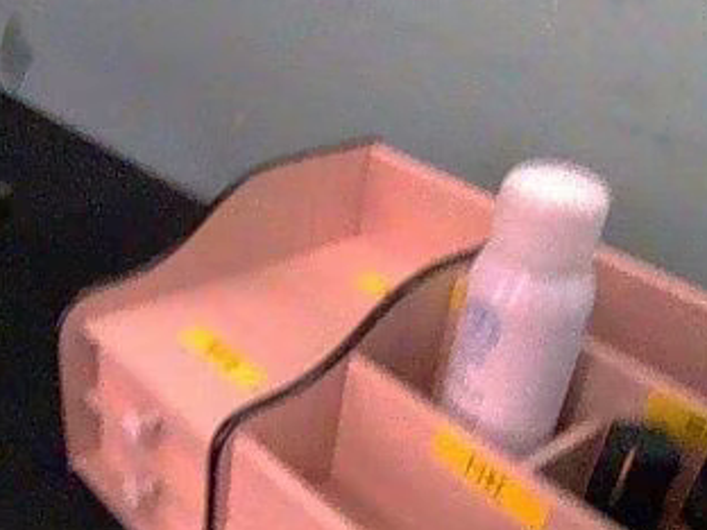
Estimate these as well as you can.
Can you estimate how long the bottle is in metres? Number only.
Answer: 0.101
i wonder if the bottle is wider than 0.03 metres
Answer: yes
